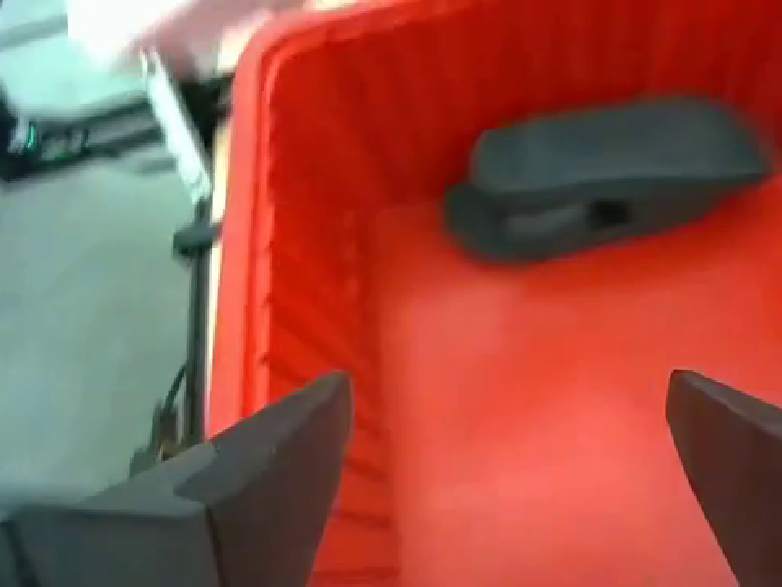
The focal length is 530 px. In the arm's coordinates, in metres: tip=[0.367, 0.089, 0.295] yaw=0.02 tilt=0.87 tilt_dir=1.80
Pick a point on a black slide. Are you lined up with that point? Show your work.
Black slide: pixel (603, 170)
Where the gripper would land if lowered vertically: (583, 516)
Gap right in the image: about 0.041 m
Gap up in the image: about 0.230 m
Image right, in the arm's axes = (cos(yaw), sin(yaw)) = (cos(0.02), sin(0.02)) = (1.000, 0.020)
Image up, in the arm's axes = (-sin(yaw), cos(yaw)) = (-0.020, 1.000)
Move = gap right * image right + gap up * image up = 0.041 * (1.000, 0.020) + 0.230 * (-0.020, 1.000) = (0.036, 0.231) m
New position = tip + move = (0.367, 0.089) + (0.036, 0.231) = (0.403, 0.320) m
Length of the move = sqrt(0.036^2 + 0.231^2) = 0.234 m
Lined up (within 0.02 m)? 0.234 >= 0.02, so no
